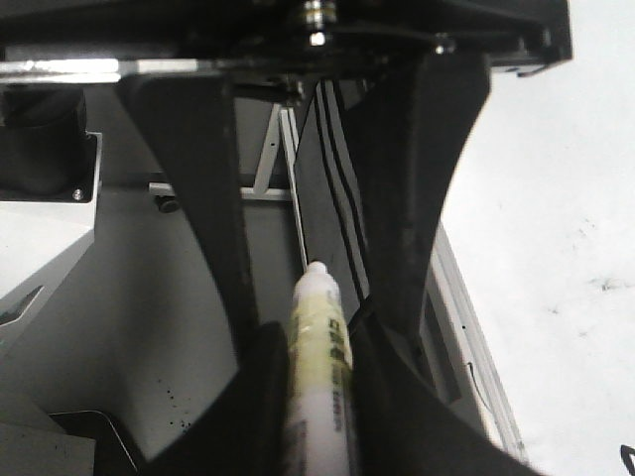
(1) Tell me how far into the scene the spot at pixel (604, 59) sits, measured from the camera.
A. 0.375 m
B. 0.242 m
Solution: A. 0.375 m
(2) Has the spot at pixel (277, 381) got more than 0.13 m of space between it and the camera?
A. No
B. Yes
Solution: A. No
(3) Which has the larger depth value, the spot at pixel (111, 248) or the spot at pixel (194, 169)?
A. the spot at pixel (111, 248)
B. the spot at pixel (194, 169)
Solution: A. the spot at pixel (111, 248)
